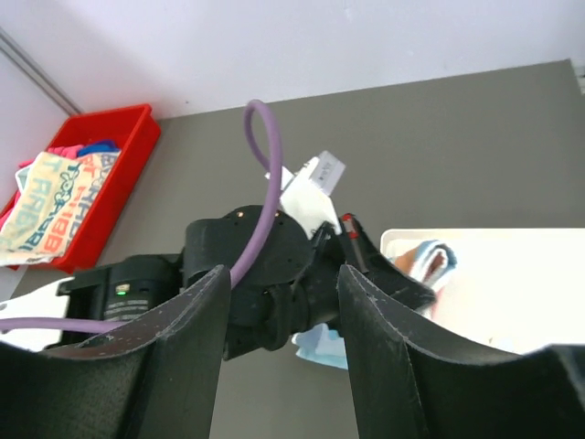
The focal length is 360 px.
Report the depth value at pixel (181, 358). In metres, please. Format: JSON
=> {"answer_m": 0.082}
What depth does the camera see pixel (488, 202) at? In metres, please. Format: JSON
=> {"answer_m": 0.542}
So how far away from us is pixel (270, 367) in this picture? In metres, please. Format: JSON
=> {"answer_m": 0.513}
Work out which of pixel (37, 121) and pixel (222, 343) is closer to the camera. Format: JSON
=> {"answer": "pixel (222, 343)"}
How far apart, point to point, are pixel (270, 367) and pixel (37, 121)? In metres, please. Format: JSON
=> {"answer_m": 0.869}
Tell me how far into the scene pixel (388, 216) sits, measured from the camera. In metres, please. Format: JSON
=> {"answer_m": 0.584}
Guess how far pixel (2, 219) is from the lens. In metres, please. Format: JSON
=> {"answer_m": 0.808}
